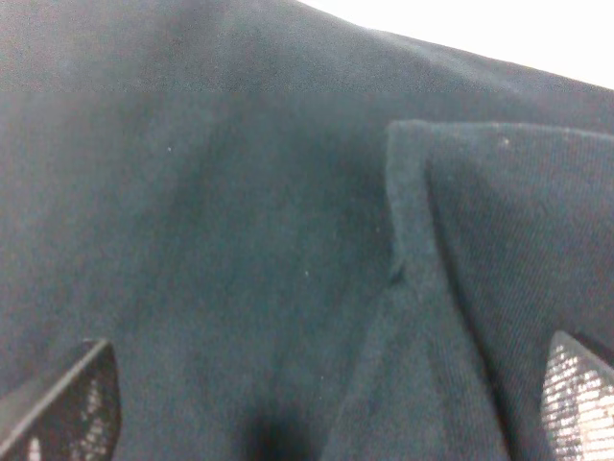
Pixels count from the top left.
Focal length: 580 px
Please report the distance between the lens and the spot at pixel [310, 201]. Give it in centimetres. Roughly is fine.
17 centimetres
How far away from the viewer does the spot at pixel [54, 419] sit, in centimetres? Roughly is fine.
9 centimetres
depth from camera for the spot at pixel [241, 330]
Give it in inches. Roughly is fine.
6 inches
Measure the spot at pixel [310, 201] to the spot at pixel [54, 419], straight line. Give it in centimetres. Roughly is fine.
10 centimetres
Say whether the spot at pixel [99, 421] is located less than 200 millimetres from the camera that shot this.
Yes
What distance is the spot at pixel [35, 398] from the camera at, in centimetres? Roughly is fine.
9 centimetres
